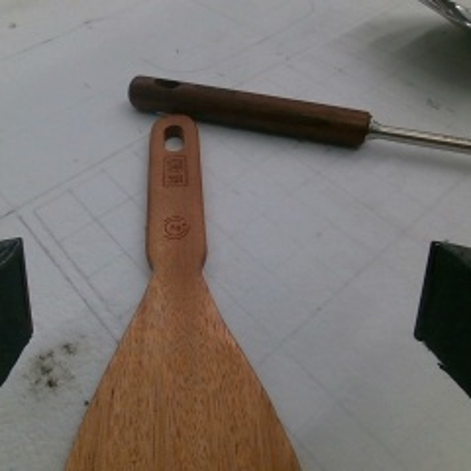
Q: A mislabeled point sits on the wooden spatula at x=181, y=413 although it was supposed to mark the handle at x=273, y=114. Is the mistake an offset to the right or left?
A: Left.
Q: A horizontal line sweeps down the photo from the top edge. Which of the handle at x=273, y=114 or the wooden spatula at x=181, y=413 does it touch first?
A: The handle.
Q: Suppose the wooden spatula at x=181, y=413 and the handle at x=273, y=114 swapped spots. In the image, which side of the wooden spatula at x=181, y=413 would the handle at x=273, y=114 then be on: left or right?
A: Left.
